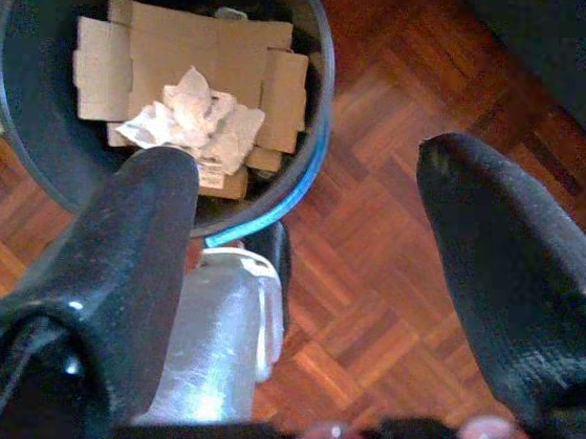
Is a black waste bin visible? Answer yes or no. Yes
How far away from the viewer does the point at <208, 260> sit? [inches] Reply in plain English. The camera is separated from the point at <208, 260> by 12in.
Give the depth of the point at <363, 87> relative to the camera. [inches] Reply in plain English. The point at <363, 87> lies at roughly 23in from the camera.
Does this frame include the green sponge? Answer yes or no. No
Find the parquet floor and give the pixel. <391, 285>
